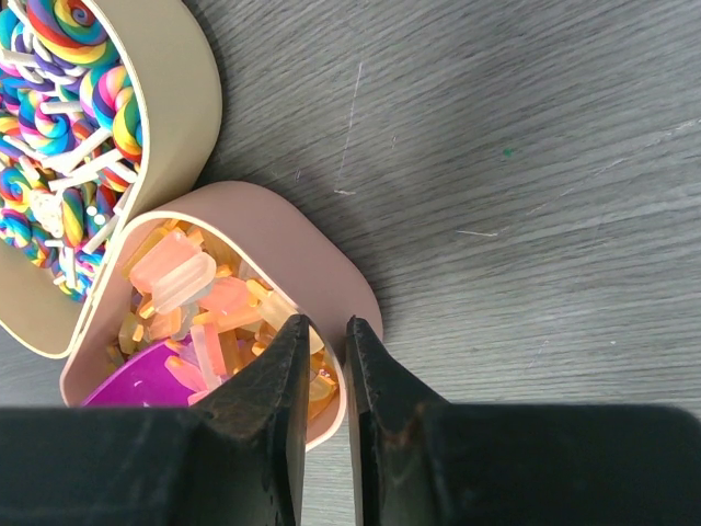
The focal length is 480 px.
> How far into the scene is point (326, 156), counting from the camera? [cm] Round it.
17 cm
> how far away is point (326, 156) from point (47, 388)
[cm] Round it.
33 cm
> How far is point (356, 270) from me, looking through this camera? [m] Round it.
0.18 m
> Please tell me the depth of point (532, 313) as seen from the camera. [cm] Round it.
16 cm
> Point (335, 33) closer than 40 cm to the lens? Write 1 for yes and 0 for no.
1
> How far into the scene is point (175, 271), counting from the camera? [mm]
183 mm
